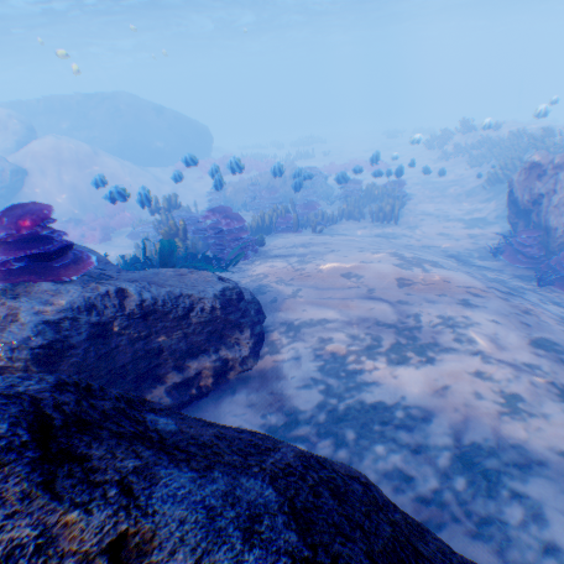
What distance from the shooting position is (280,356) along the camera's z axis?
16.6 ft

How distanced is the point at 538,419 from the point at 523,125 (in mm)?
23760

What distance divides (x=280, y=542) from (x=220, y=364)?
11.9 feet

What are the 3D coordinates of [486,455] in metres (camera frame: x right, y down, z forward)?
(1.77, 1.51, 3.43)

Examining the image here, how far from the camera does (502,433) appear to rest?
3633 mm

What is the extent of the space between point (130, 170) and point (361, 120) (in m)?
64.8

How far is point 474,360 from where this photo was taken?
181 inches

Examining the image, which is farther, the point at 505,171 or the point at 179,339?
the point at 505,171

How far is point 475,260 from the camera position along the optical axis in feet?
35.4

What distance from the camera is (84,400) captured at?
168cm

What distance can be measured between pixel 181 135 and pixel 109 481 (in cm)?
3276

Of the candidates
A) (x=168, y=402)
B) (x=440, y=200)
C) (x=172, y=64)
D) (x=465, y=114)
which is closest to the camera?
(x=168, y=402)

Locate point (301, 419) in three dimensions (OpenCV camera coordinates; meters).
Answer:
(0.20, 1.42, 4.07)

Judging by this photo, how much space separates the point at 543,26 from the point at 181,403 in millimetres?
98619

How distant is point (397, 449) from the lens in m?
3.58

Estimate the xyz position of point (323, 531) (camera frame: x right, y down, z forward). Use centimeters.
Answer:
(14, 83, 131)

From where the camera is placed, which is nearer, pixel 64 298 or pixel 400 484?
pixel 400 484

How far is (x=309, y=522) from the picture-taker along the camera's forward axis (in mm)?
1337

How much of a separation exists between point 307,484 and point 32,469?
1.00 m

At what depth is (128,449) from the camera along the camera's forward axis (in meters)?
1.41

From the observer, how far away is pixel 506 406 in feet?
12.9

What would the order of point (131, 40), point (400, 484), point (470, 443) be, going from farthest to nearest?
point (131, 40) → point (470, 443) → point (400, 484)

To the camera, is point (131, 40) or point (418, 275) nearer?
point (418, 275)
